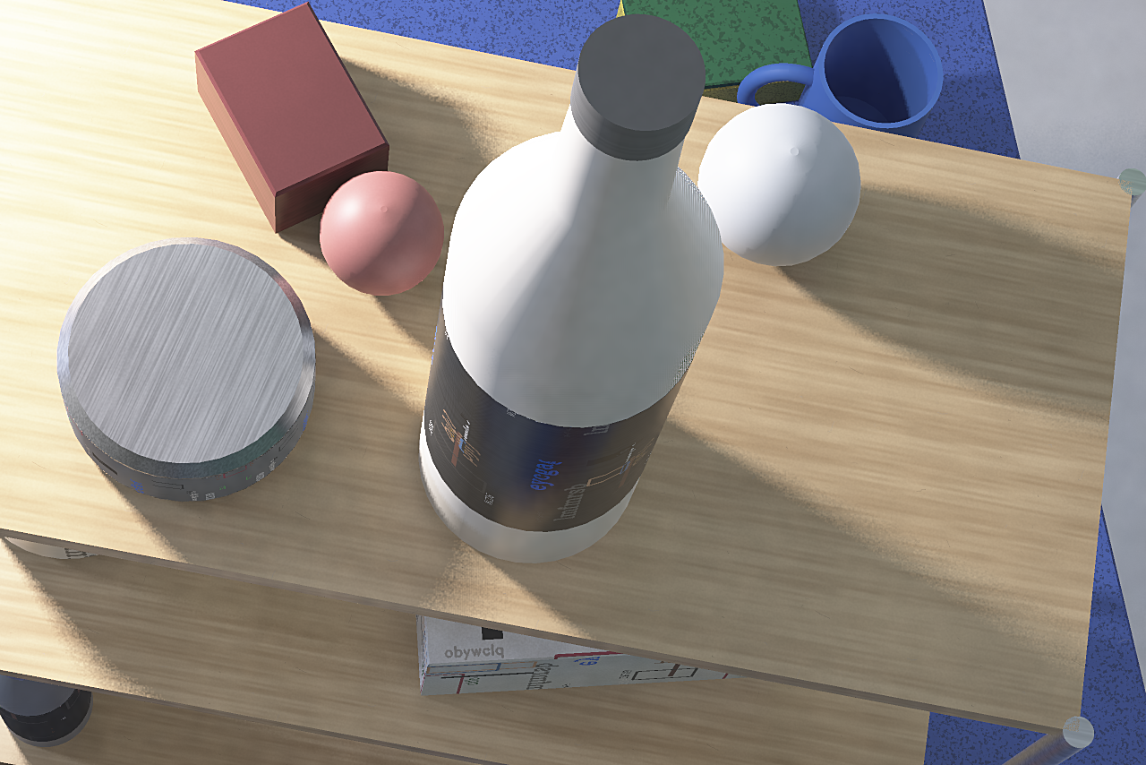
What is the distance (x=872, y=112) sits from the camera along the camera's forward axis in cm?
147.4

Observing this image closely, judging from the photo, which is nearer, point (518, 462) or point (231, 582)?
point (518, 462)

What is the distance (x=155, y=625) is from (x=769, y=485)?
12.93 inches

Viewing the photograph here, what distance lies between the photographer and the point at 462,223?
68.5 centimetres

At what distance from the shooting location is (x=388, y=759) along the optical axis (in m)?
1.311

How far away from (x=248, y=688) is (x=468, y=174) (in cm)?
28.7

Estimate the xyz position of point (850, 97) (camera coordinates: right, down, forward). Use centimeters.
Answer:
(16.3, -16.7, 147.5)

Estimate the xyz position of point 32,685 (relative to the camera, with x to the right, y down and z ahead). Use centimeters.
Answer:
(-25.6, 14.4, 119.2)

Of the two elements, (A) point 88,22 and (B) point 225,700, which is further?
(B) point 225,700

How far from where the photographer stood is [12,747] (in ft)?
4.242

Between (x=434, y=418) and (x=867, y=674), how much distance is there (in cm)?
18.0

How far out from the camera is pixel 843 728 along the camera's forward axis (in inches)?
43.10

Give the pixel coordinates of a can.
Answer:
(187, 368)

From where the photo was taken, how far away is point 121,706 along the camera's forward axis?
4.284 ft

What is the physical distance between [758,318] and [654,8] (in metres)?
0.582

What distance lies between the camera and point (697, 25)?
4.729 ft

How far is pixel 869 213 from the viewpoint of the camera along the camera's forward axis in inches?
35.85

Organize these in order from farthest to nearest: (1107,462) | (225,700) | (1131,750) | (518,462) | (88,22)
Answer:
(1107,462), (1131,750), (225,700), (88,22), (518,462)
